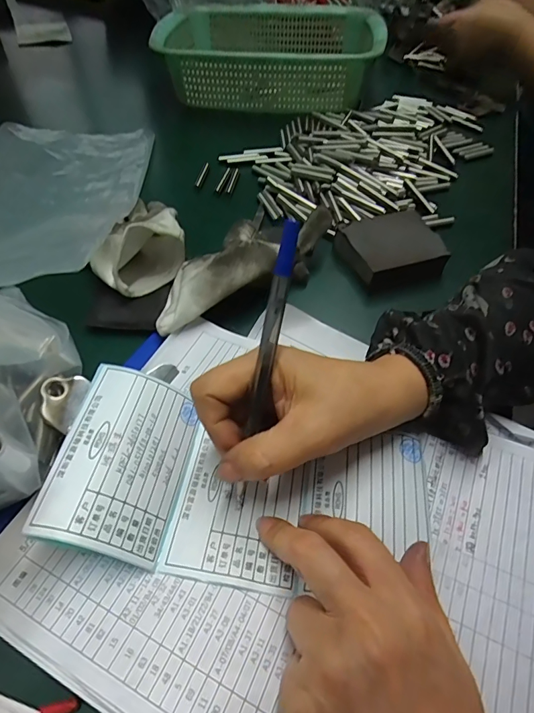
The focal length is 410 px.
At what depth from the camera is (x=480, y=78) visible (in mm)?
629

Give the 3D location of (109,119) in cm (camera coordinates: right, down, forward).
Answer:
(-42.9, -64.5, 112.1)

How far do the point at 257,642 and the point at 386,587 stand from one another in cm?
6.9

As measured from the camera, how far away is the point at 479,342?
0.783ft

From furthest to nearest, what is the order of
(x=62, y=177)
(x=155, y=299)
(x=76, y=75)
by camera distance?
(x=76, y=75)
(x=62, y=177)
(x=155, y=299)

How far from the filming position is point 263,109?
0.548m

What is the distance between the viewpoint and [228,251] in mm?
307

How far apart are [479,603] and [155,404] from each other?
198mm

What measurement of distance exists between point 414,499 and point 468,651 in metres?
0.070

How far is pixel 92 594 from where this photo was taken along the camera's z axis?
7.76 inches

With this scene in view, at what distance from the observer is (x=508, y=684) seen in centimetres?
18.2

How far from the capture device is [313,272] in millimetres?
370

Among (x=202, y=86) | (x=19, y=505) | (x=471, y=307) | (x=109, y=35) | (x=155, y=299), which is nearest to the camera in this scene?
(x=19, y=505)

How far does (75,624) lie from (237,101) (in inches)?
22.87

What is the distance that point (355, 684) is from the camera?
141 millimetres

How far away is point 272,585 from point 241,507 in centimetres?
4.2

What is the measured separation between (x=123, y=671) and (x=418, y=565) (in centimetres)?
13.9

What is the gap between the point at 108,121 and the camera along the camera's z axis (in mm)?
1126

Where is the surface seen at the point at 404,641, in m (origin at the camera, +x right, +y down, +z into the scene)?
(0.050, 0.103, 0.149)

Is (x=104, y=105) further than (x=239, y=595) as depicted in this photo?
Yes

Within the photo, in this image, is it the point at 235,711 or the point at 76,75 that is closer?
the point at 235,711

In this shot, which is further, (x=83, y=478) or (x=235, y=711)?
(x=83, y=478)

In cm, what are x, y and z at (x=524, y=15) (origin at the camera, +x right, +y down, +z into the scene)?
(32.8, -43.4, 52.4)
